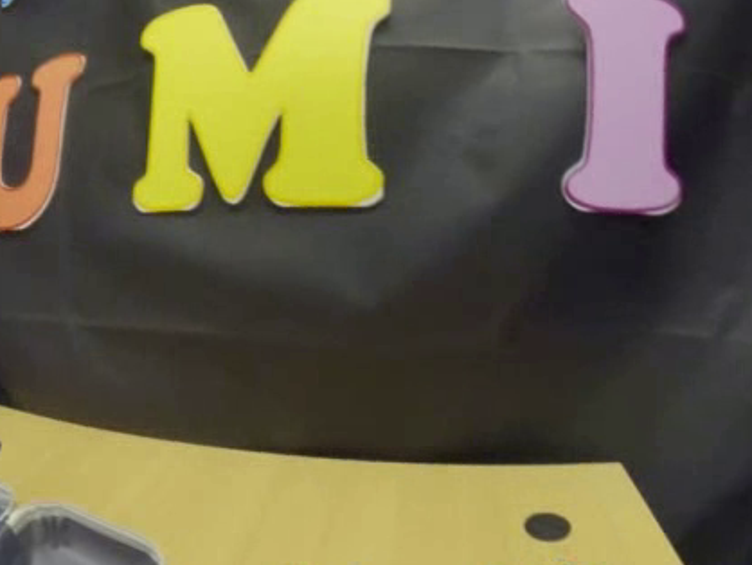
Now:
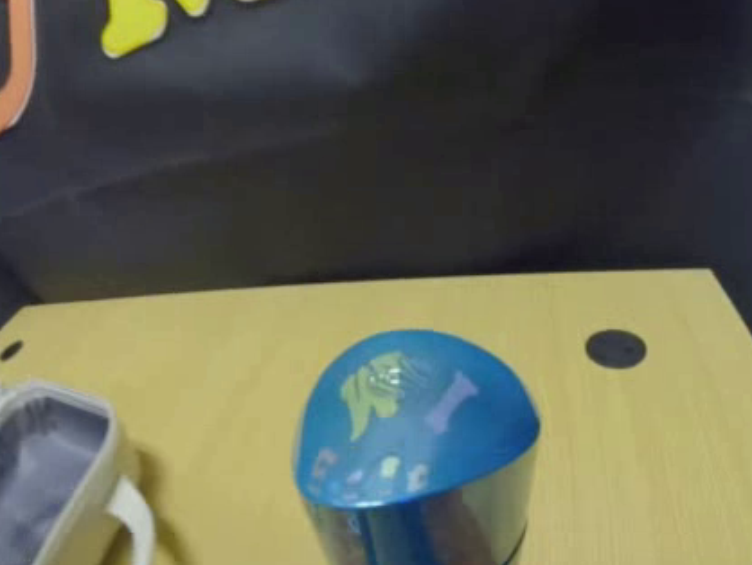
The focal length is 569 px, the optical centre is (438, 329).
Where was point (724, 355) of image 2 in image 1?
[633, 533]
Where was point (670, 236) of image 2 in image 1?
[589, 437]
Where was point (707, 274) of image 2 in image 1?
[619, 467]
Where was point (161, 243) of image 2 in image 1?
[156, 398]
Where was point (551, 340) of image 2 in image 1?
[497, 517]
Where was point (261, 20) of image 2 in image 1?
[290, 225]
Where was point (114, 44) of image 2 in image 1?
[144, 199]
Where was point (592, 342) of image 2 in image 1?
[530, 521]
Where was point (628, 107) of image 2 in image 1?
[572, 337]
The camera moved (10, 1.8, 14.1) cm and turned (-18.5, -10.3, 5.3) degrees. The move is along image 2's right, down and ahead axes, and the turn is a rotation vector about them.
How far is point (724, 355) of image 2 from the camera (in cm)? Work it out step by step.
Same point in image 1: (633, 533)
Lens distortion: too large to triangulate
Depth ≈ 47.6 cm
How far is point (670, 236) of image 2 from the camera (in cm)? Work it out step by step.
Same point in image 1: (589, 437)
Lens distortion: too large to triangulate
Depth ≈ 59.8 cm
